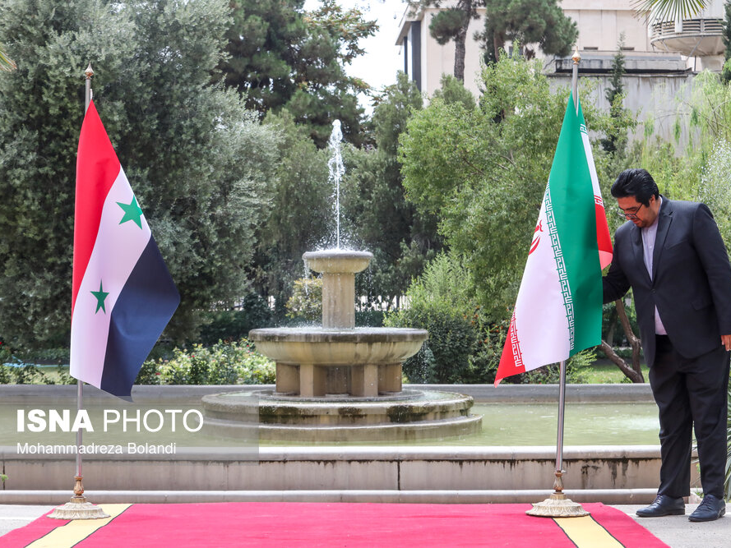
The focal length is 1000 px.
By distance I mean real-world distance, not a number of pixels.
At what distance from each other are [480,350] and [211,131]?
22.6 feet

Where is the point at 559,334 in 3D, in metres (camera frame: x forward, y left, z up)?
(5.82, -1.14, -0.36)

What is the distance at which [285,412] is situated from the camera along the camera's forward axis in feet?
38.5

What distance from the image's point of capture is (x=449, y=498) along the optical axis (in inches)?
327

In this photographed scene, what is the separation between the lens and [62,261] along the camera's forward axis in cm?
1832

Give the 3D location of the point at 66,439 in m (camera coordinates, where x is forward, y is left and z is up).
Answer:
(11.82, 3.53, -1.96)

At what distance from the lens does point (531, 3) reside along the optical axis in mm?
36335

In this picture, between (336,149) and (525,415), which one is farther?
(336,149)

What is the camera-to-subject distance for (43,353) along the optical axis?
2615 cm

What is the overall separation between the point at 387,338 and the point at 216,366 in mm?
6840

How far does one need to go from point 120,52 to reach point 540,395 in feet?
32.7

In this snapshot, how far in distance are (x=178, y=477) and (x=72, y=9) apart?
12.6 metres

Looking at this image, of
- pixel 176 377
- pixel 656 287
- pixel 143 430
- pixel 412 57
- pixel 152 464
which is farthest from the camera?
pixel 412 57

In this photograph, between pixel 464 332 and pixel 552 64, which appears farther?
pixel 552 64

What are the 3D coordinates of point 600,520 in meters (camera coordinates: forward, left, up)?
(5.32, -1.26, -1.32)

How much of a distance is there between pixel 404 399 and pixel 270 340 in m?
1.87

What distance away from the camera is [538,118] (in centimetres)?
1852

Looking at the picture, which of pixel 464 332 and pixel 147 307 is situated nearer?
pixel 147 307

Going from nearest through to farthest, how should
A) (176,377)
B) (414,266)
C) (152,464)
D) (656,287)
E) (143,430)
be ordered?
(656,287) < (152,464) < (143,430) < (176,377) < (414,266)

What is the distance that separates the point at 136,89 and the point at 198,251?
334 cm

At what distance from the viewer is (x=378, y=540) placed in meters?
4.82

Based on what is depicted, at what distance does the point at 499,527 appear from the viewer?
16.9ft

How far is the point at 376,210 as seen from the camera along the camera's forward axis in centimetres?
3347
